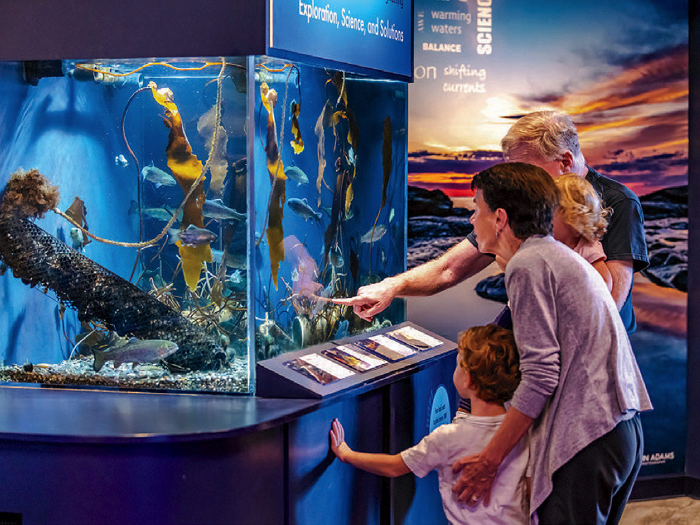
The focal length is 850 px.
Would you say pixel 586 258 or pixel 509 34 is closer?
pixel 586 258

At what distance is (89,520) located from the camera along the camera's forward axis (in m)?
2.34

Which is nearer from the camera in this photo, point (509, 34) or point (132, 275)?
point (132, 275)

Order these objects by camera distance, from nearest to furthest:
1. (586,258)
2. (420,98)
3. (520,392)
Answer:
1. (520,392)
2. (586,258)
3. (420,98)

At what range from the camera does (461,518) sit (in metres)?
2.50

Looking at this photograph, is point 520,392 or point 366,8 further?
point 366,8

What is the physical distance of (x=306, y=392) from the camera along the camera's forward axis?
104 inches

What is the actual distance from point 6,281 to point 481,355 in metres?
1.68

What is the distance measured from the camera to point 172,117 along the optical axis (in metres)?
2.72

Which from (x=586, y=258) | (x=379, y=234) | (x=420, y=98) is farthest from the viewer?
(x=420, y=98)

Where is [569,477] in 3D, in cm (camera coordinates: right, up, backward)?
(59, -58, -230)

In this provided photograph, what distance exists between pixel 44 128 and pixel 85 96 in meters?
0.20

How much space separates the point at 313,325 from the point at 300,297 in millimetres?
152

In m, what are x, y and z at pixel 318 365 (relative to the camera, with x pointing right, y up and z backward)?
(-0.11, -0.35, -2.89)

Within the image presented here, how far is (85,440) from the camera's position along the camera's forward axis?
7.47 feet

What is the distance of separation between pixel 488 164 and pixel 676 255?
128 cm

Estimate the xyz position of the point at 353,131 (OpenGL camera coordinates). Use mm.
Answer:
(13, 516, -3360)

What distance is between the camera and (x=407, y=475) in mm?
3248

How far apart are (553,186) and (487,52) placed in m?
2.60

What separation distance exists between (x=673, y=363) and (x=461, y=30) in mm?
2320

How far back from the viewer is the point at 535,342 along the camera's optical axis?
227cm

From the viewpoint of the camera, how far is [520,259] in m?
2.31

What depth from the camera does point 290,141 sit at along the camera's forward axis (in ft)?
9.54
